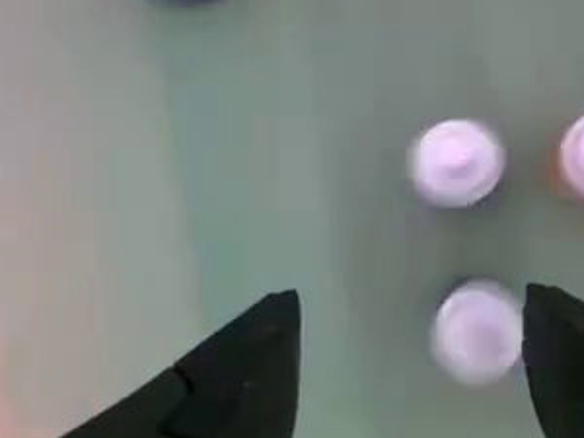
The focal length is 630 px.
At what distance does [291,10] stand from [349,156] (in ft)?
0.146

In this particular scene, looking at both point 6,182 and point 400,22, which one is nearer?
point 400,22

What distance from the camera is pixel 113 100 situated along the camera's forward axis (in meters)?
0.190

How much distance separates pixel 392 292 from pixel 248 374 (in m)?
0.097

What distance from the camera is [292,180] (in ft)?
0.570

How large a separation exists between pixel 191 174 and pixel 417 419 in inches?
3.58

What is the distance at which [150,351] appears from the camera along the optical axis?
0.185m

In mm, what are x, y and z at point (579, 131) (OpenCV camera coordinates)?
(56, -17, 117)

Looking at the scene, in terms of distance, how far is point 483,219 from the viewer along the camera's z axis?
0.159 meters

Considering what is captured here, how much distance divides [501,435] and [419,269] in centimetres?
4.6

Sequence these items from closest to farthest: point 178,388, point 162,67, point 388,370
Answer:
point 178,388 → point 388,370 → point 162,67

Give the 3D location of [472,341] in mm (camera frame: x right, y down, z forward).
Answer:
(34, 23, 115)

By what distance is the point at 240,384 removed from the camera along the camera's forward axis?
7.1 centimetres

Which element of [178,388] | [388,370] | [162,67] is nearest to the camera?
[178,388]

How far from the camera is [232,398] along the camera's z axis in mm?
69

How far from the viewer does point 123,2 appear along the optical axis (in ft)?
0.623

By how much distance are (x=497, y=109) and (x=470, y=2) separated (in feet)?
0.097

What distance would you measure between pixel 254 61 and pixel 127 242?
6.4cm

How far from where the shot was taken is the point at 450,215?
0.528 feet

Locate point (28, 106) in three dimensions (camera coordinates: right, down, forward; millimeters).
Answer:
(-80, -35, 199)

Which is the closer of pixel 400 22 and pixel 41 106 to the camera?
pixel 400 22

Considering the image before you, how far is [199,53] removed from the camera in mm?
182
